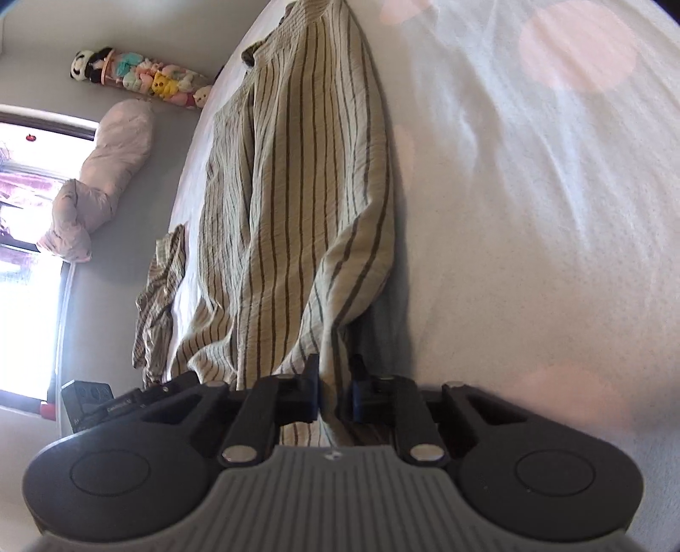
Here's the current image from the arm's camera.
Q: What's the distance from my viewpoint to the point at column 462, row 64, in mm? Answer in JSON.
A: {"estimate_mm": 141}
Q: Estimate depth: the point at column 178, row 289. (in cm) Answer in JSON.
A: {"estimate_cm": 58.9}
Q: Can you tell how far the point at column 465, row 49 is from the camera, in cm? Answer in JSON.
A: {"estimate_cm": 14.0}
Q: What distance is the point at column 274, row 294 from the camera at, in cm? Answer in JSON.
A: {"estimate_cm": 21.1}
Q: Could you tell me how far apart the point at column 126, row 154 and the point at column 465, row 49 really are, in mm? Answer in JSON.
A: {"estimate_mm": 1933}
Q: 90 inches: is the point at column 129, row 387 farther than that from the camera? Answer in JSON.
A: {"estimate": false}
